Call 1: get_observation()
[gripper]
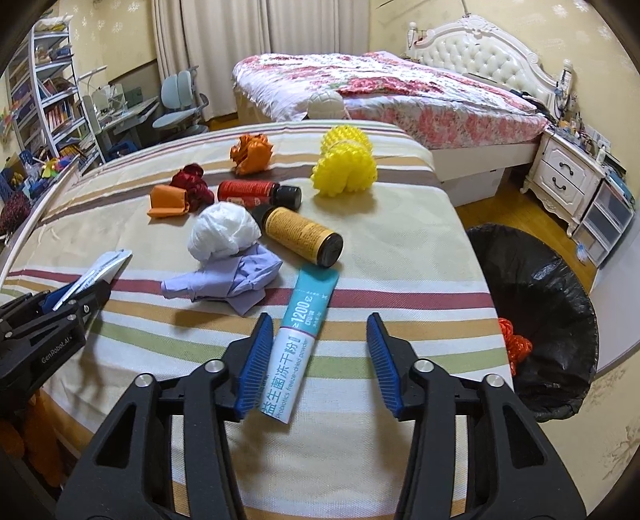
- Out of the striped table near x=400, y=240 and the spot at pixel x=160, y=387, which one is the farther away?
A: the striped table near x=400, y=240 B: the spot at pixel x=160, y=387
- A
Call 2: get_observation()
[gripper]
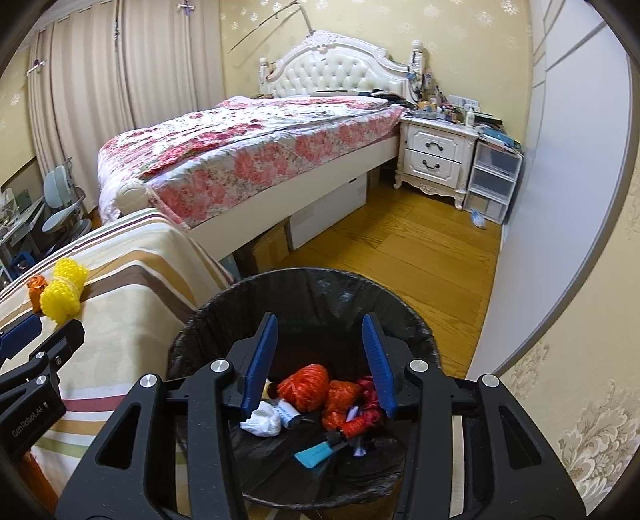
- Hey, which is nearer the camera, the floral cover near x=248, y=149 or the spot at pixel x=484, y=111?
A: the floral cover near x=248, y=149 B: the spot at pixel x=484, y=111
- A
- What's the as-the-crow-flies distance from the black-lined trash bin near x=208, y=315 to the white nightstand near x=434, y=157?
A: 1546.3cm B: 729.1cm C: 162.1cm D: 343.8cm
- C
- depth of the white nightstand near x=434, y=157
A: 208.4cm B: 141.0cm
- B
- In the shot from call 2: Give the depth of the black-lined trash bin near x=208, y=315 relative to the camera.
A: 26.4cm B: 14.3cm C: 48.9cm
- A
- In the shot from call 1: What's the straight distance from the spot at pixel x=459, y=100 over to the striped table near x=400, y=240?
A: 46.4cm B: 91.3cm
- B
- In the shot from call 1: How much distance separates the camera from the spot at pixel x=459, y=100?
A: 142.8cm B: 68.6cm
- B
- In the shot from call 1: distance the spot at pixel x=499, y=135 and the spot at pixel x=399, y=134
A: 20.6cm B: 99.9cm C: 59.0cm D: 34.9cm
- B
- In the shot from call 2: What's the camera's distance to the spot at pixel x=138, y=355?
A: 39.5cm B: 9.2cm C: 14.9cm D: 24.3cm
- C
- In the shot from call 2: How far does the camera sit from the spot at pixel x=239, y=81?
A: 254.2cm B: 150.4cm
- A
